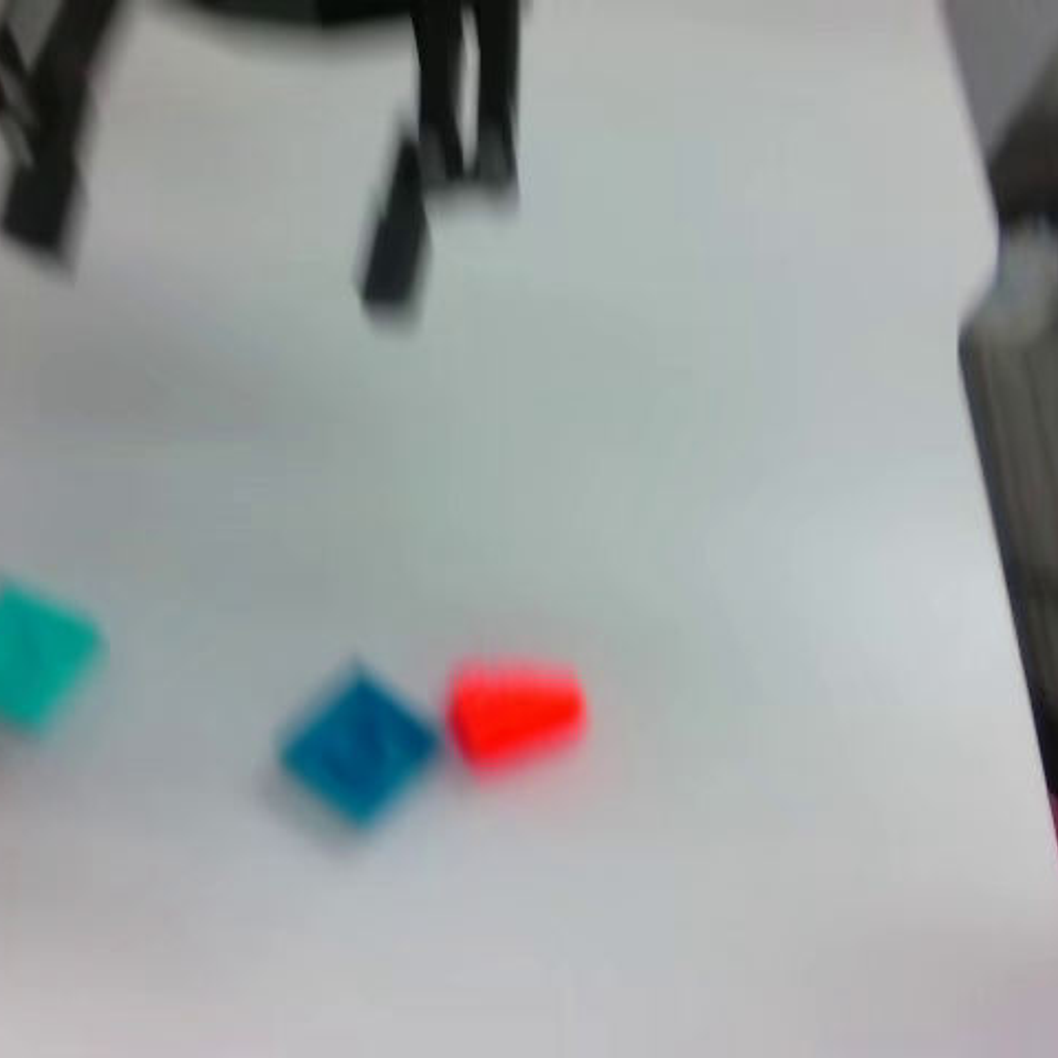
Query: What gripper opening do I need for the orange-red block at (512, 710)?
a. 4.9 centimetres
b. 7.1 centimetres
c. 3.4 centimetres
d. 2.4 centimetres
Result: c
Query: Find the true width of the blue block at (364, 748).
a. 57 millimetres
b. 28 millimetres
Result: b
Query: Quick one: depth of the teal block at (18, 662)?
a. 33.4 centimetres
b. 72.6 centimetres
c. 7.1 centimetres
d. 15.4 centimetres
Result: a
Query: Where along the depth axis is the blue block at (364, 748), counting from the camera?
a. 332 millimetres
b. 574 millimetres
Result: a
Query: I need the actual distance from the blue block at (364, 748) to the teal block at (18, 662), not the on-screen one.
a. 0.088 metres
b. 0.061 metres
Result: a
